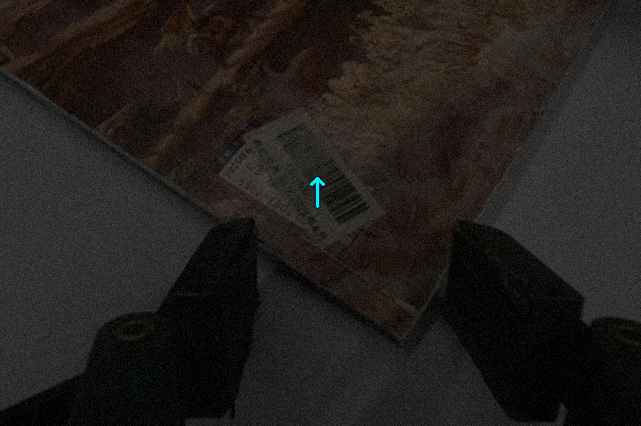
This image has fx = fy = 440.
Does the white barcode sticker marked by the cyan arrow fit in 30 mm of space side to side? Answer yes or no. yes
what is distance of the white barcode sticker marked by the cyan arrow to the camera Approximately 118 mm.
